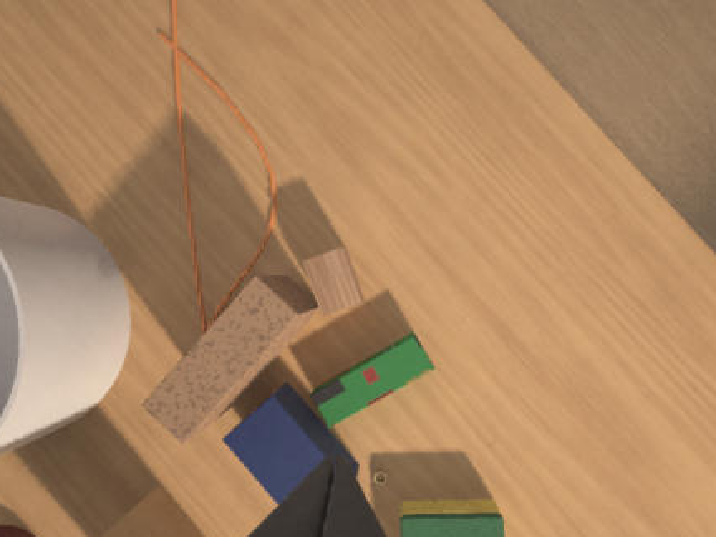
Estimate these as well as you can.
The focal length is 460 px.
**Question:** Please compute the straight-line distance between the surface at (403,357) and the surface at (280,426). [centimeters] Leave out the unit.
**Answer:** 9.9

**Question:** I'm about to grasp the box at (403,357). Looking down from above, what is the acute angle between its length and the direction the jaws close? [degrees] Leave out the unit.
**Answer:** 31

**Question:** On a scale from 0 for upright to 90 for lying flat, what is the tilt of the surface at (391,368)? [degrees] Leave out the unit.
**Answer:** 90

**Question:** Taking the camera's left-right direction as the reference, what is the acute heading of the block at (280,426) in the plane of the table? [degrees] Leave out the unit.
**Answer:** 49

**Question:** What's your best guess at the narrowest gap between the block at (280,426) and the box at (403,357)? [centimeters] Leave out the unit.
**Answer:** 0.8

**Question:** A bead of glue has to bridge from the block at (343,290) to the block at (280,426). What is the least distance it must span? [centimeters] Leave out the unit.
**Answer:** 6.4

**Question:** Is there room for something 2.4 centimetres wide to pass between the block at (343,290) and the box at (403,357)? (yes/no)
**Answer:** Yes

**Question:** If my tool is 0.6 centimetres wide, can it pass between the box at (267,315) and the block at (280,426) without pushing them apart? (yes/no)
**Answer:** Yes

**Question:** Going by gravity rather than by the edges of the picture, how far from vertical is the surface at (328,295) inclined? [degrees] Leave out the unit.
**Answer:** 90

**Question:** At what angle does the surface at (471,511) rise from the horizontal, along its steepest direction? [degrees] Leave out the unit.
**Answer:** 86

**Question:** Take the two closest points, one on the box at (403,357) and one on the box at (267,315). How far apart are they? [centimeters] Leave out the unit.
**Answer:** 3.9

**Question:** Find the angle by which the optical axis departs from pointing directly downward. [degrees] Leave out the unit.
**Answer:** 5

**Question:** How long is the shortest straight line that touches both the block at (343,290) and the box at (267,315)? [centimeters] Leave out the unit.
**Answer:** 0.4

